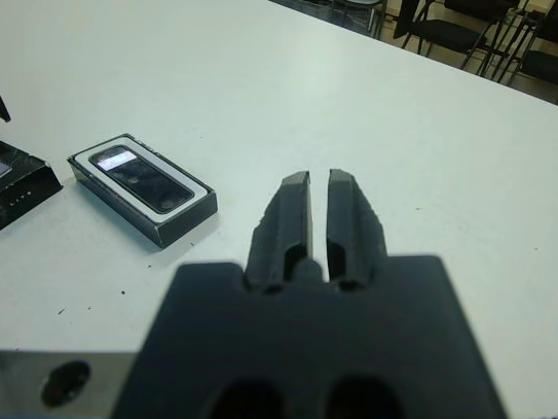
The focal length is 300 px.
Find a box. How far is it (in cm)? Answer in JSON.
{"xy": [148, 172], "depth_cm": 22.9}
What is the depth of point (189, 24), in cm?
54.3
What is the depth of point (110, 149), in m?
0.24
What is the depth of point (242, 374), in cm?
4.6
